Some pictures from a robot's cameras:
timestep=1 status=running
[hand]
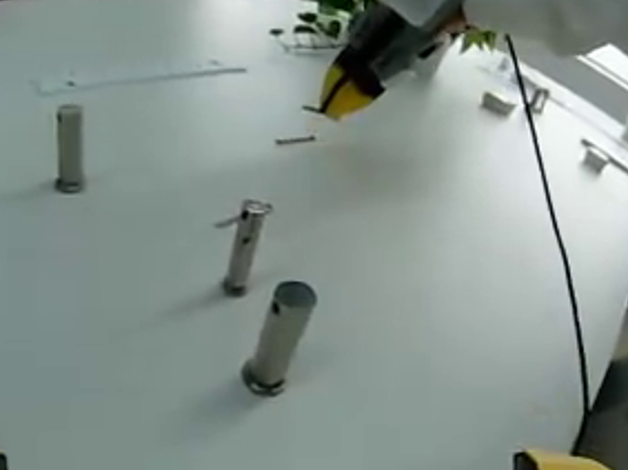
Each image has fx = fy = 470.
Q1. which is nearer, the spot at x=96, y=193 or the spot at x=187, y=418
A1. spot at x=187, y=418

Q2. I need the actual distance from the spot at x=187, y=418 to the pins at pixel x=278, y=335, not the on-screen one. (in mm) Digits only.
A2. 62

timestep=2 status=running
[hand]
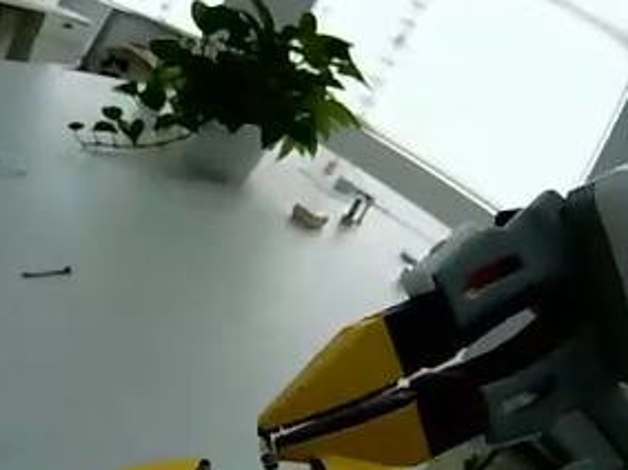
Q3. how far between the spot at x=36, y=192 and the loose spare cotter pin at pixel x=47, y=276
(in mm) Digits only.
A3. 170

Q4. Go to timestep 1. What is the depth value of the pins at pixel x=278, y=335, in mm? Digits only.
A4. 214

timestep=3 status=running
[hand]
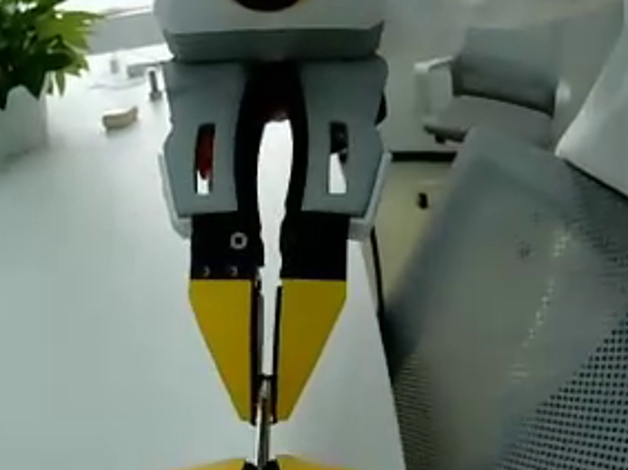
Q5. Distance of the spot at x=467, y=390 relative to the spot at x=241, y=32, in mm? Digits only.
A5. 240

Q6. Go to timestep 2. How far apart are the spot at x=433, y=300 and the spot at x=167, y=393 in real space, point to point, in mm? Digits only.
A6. 261

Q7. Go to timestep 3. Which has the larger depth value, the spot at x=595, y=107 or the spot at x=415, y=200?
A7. spot at x=415, y=200

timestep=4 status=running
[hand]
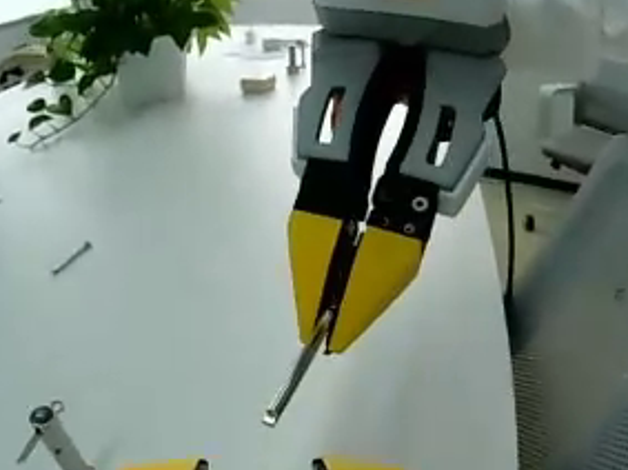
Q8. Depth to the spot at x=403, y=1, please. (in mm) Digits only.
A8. 158

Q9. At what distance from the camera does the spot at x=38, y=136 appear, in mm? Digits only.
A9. 691

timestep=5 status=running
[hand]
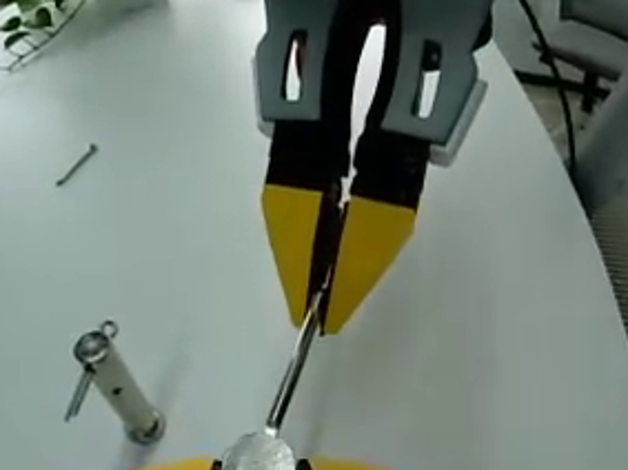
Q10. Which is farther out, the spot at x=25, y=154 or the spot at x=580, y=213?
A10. spot at x=25, y=154

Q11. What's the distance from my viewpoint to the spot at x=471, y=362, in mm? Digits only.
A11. 205

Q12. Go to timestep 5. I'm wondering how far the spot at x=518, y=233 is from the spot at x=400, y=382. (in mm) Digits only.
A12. 129

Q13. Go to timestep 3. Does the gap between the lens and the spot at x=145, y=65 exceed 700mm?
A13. yes

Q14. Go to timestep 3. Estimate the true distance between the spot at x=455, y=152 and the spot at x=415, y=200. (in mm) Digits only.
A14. 481

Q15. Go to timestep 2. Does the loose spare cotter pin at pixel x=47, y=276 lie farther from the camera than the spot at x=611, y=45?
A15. no

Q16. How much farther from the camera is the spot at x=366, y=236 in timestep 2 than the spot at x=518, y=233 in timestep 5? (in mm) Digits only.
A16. 806

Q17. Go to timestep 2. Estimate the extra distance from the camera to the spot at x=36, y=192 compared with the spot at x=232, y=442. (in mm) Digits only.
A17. 160

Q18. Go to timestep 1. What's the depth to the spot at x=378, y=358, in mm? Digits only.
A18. 280

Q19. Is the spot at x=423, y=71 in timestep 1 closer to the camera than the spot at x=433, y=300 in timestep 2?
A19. no

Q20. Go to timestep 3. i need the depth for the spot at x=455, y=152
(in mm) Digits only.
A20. 2367

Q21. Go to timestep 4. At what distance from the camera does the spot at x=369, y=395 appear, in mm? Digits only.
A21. 276

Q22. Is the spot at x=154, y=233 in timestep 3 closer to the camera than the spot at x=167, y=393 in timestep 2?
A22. no

